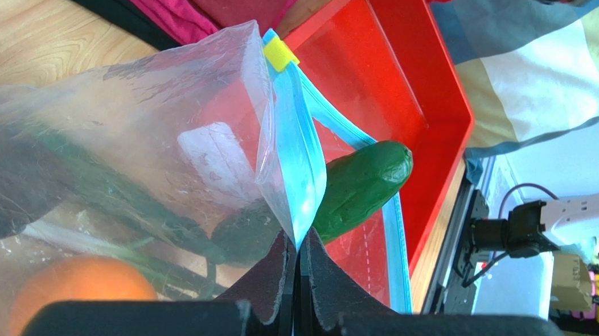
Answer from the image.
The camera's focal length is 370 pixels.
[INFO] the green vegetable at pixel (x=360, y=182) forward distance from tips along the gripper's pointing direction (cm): 6
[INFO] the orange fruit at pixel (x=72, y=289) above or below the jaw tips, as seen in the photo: below
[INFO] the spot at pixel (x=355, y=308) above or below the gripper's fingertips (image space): below
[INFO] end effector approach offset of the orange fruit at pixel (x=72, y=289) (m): 0.01
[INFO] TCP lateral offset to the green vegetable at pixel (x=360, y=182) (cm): right by 3
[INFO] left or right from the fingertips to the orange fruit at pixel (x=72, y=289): left
